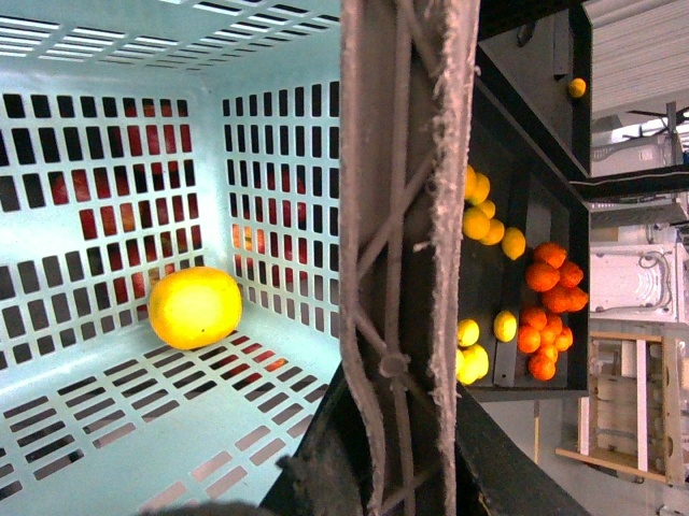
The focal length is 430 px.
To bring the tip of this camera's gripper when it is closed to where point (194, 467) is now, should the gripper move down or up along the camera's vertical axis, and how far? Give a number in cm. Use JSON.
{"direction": "down", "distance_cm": 9.2}

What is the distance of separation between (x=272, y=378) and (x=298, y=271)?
0.08m

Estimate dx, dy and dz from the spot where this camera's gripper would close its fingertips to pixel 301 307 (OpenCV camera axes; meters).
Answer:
(-0.041, 0.012, 0.225)

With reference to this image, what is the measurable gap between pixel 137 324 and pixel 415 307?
1.026ft

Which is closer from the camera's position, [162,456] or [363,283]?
[363,283]

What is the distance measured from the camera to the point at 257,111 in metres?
0.30

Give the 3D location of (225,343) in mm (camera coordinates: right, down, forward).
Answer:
(-95, 64, 343)

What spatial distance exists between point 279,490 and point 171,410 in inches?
9.51

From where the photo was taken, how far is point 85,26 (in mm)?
187

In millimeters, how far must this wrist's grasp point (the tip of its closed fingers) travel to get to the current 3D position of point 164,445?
205

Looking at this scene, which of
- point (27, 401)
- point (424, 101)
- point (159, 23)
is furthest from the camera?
point (27, 401)

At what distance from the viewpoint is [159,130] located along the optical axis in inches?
12.12

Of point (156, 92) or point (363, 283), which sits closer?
point (363, 283)

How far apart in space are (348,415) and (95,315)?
28.9 centimetres

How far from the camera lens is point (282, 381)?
30.6 centimetres

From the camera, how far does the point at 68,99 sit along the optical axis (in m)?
0.27

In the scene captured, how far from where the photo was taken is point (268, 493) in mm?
63

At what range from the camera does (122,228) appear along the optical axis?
0.994 ft

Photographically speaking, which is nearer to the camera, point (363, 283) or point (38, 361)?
point (363, 283)

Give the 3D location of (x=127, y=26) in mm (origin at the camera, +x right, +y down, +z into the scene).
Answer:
(-101, -111, 198)

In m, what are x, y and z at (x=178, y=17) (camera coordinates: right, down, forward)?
(-0.076, -0.112, 0.194)

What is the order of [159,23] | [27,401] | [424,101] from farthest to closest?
[27,401]
[159,23]
[424,101]

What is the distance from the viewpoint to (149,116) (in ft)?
0.99

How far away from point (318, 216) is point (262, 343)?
0.390 ft

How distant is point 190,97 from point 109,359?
203 millimetres

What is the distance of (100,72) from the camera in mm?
268

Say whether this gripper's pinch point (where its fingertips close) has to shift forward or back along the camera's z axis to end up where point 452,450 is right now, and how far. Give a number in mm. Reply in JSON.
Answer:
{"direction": "back", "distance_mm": 34}
